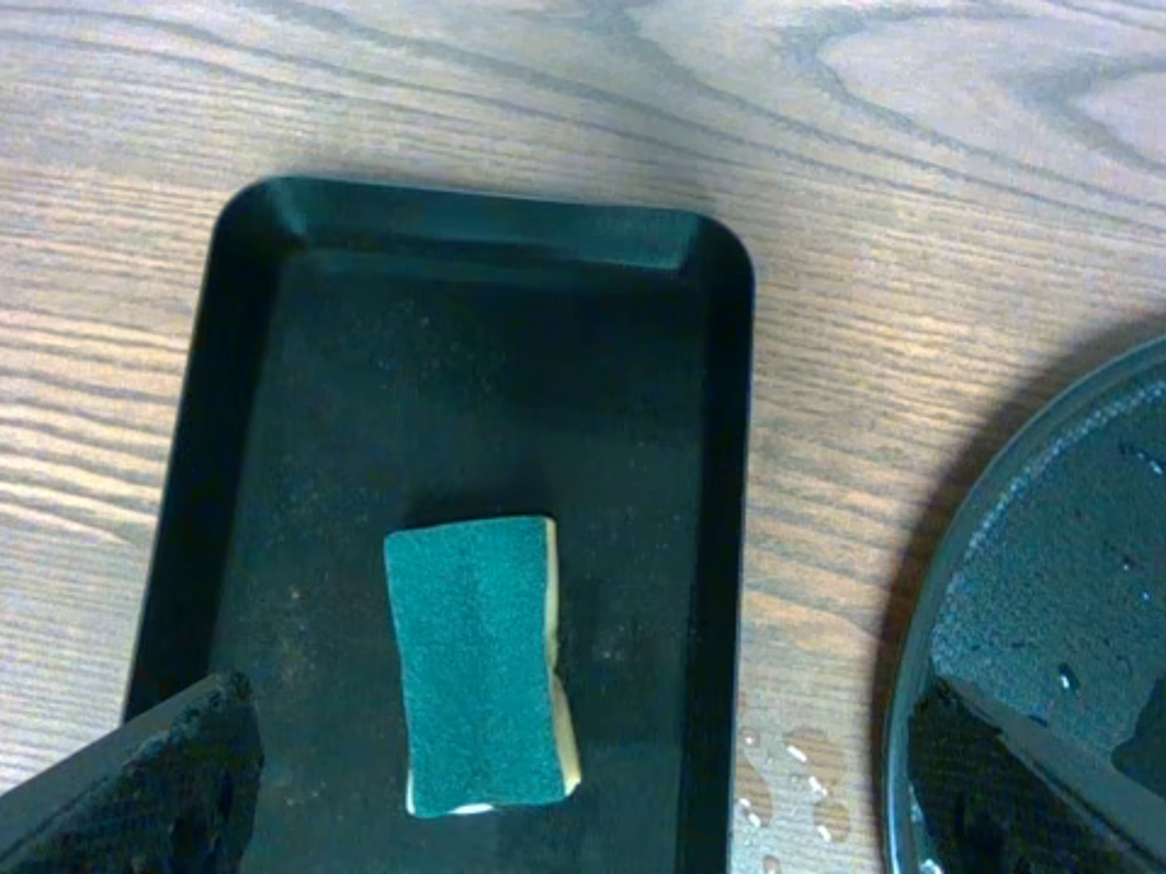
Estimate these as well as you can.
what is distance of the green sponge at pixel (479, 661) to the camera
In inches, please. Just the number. 9.7
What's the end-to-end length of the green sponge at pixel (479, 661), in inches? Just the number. 3.5
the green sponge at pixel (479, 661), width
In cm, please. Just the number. 4.9
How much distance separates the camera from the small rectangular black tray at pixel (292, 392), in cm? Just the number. 29.9
